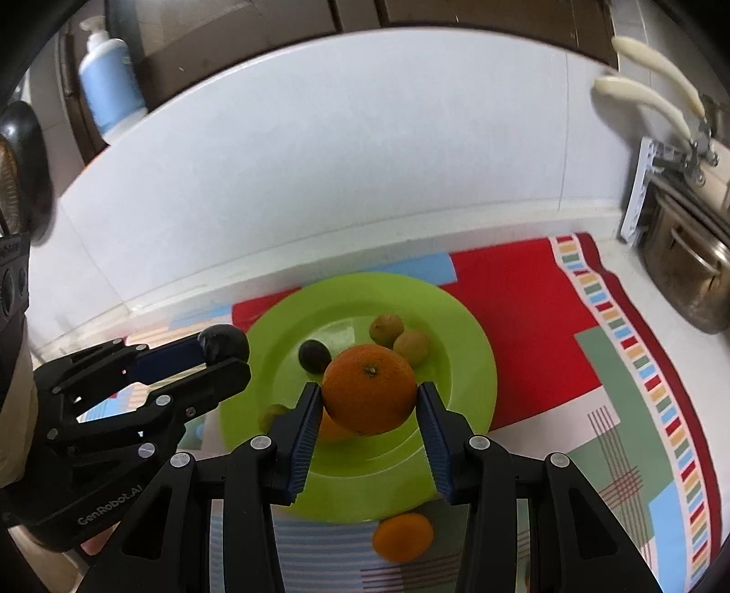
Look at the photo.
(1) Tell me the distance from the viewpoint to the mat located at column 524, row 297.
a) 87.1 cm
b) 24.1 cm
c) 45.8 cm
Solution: b
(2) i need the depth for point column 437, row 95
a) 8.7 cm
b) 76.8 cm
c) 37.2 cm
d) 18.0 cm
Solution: d
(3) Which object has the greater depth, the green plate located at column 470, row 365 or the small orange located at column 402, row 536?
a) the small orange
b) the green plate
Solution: b
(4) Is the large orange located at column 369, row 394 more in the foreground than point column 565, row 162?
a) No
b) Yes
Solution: b
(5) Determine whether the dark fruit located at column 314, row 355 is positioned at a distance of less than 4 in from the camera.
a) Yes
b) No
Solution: b
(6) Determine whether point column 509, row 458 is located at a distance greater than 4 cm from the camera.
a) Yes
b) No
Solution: a
